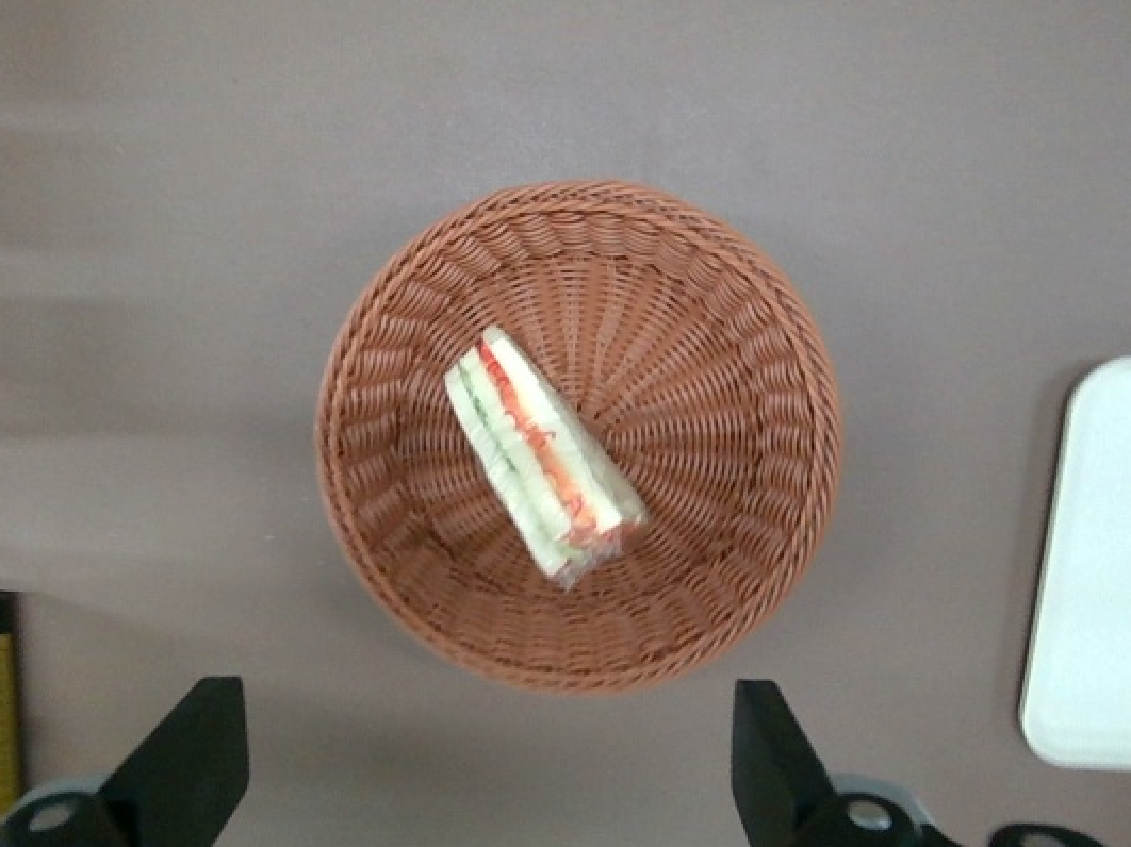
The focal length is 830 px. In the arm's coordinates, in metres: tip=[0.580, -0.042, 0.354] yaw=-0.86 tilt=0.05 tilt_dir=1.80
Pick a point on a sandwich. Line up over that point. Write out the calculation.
Sandwich: at (542, 458)
Spot straight below the gripper: (550, 457)
Error right in the picture: about -0.005 m
Error up in the picture: about -0.001 m
Picture right, in the arm's axes = (cos(yaw), sin(yaw)) = (cos(-0.86), sin(-0.86)) = (0.652, -0.758)
Picture up, in the arm's axes = (-sin(yaw), cos(yaw)) = (0.758, 0.652)
Move = error right * picture right + error up * picture up = -0.005 * (0.652, -0.758) + (-0.001) * (0.758, 0.652) = (-0.004, 0.003) m
Goal = tip + move = (0.580, -0.042) + (-0.004, 0.003) = (0.576, -0.039) m
Length of the move = sqrt((-0.004)^2 + 0.003^2) = 0.005 m
Lined up to begin with (within 0.02 m)? 0.005 < 0.02, so yes
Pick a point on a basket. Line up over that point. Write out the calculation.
Basket: at (723, 311)
Spot straight below the gripper: (550, 457)
Error right in the picture: about 0.097 m
Error up in the picture: about 0.071 m
Picture right, in the arm's axes = (cos(yaw), sin(yaw)) = (cos(-0.86), sin(-0.86)) = (0.652, -0.758)
Picture up, in the arm's axes = (-sin(yaw), cos(yaw)) = (0.758, 0.652)
Move = error right * picture right + error up * picture up = 0.097 * (0.652, -0.758) + 0.071 * (0.758, 0.652) = (0.117, -0.027) m
Goal = tip + move = (0.580, -0.042) + (0.117, -0.027) = (0.697, -0.069) m
Length of the move = sqrt(0.117^2 + (-0.027)^2) = 0.120 m
Lined up to begin with (within 0.02 m)? 0.120 >= 0.02, so no
